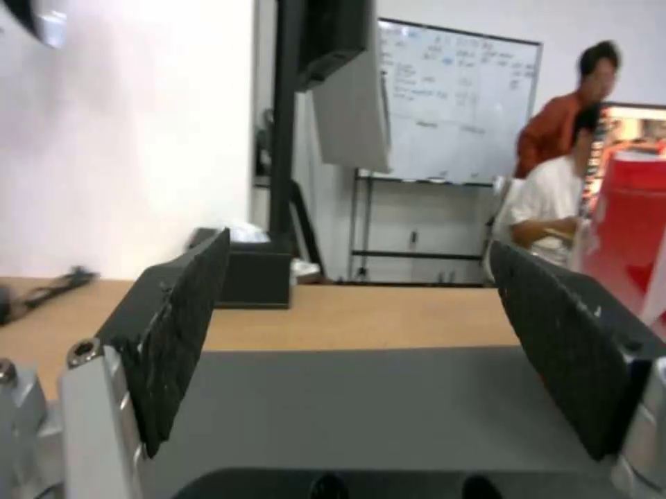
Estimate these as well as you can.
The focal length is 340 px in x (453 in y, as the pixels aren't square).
(1) Could you check if the spot at pixel (282, 214) is closer to the camera than 200 cm? (Y/N)
Solution: Y
(2) Using depth, how far is the spot at pixel (633, 432) from the spot at pixel (282, 214)? A rough figure will do.
Solution: ~88 cm
(3) Estimate the camera's range to the spot at pixel (483, 28). A rough figure will do.
Solution: ~300 cm
(4) Check whether the spot at pixel (286, 39) lies at a greater depth than the spot at pixel (626, 324). (Y/N)
Solution: Y
(5) Find the depth of the spot at pixel (349, 328). A rough figure will do.
Solution: ~66 cm
(6) Less than 170 cm from the camera: is that where the spot at pixel (214, 50) is? (Y/N)
Solution: Y
(7) From this vantage point, how far off is the spot at pixel (633, 432)? A rough figure will do.
Solution: ~7 cm
